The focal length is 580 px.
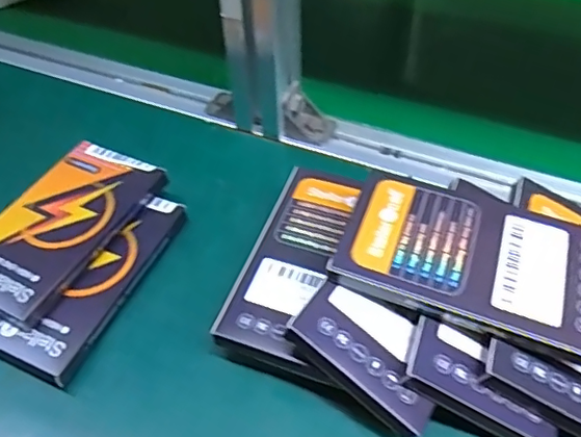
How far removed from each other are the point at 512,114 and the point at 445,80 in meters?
0.10

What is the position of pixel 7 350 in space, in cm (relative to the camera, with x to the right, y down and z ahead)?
(-16.2, 7.5, 32.9)

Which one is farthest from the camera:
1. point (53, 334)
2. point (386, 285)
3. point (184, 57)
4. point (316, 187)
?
point (184, 57)

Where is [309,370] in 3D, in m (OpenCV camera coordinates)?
(0.009, 0.079, 0.310)

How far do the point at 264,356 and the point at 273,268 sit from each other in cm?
5.1

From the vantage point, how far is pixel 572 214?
0.35 metres

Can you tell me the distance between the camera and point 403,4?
702 millimetres

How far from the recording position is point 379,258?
0.984 feet

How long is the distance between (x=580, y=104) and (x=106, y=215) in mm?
593

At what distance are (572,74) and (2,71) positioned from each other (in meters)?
0.63

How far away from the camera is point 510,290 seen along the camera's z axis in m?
0.29

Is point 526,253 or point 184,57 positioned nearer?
point 526,253

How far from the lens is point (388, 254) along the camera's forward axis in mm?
301

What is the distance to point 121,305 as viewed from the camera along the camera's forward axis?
1.134 feet

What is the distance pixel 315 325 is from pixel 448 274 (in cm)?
7.1

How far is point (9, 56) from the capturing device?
0.56 m

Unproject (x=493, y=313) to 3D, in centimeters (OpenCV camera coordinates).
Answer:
(9.6, 4.5, 28.5)

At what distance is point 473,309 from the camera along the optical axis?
0.29 meters

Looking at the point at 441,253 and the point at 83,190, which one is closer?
the point at 441,253

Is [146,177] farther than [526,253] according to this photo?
Yes

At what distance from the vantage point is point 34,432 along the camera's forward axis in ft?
1.00

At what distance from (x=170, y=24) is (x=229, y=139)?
1.067 ft

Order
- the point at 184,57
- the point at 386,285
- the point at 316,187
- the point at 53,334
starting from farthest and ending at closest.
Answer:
the point at 184,57 > the point at 316,187 > the point at 53,334 > the point at 386,285
